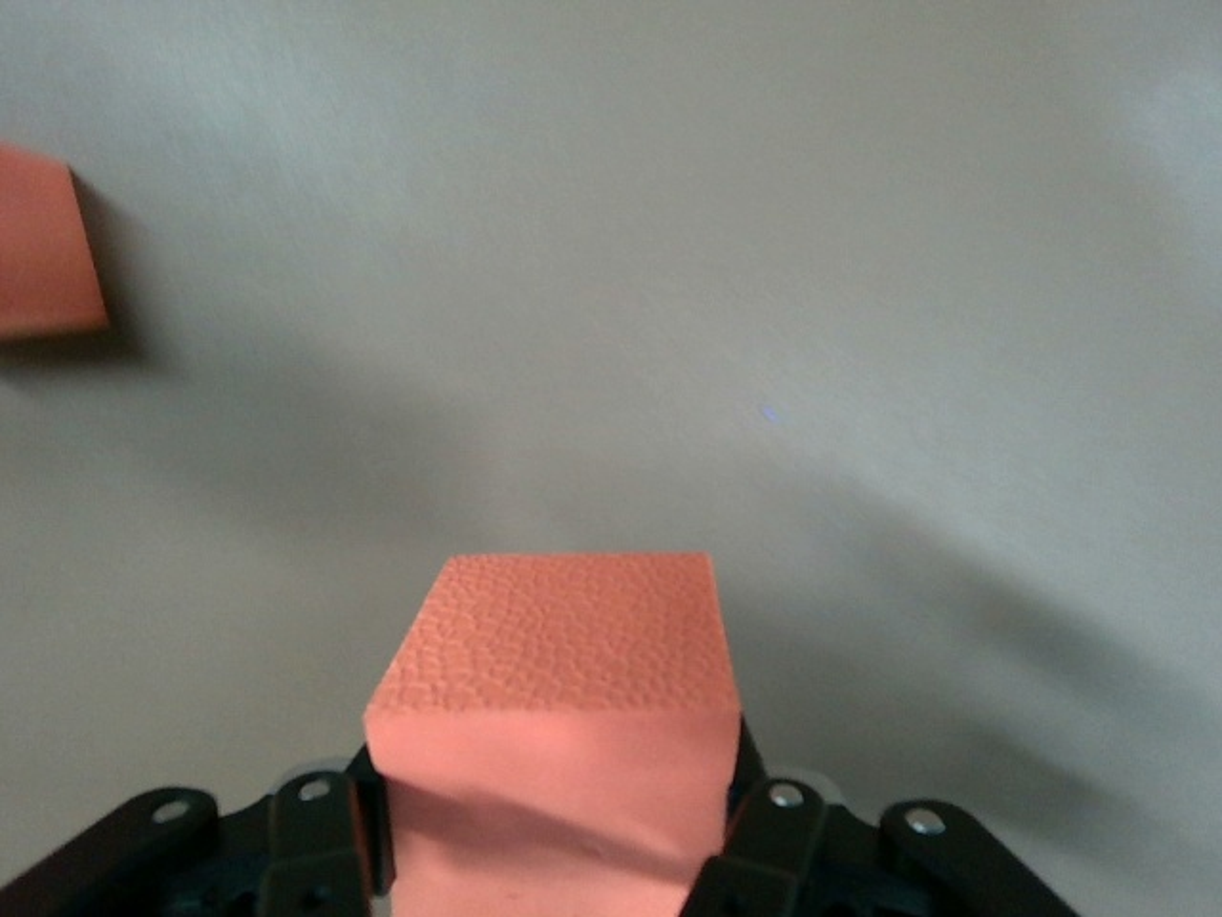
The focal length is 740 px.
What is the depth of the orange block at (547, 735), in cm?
11.8
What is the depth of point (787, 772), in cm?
12.4
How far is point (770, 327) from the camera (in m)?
0.319
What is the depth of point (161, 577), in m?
0.313
